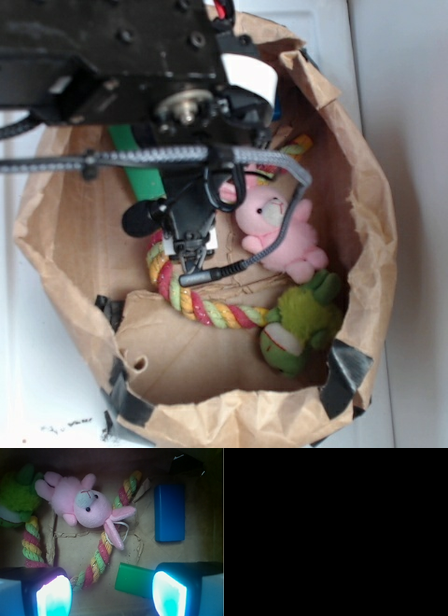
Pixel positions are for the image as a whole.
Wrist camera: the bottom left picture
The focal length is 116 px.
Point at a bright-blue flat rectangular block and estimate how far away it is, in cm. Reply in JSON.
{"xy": [169, 512], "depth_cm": 13.5}
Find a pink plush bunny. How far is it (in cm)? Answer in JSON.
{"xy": [85, 505], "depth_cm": 11.6}
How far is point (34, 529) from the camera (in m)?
0.14
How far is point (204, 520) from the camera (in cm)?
14.1
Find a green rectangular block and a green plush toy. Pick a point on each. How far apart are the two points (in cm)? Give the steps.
Green rectangular block: at (134, 580), depth ≈ 13.9 cm
Green plush toy: at (17, 494), depth ≈ 12.0 cm
Gap across the image ≈ 16.6 cm
Depth gap = 13.9 - 12.0 = 1.9 cm
Straight-line distance = sqrt(gap across the image^2 + depth gap^2) = sqrt(16.6^2 + 1.9^2) = 16.7 cm
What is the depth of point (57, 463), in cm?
14.0
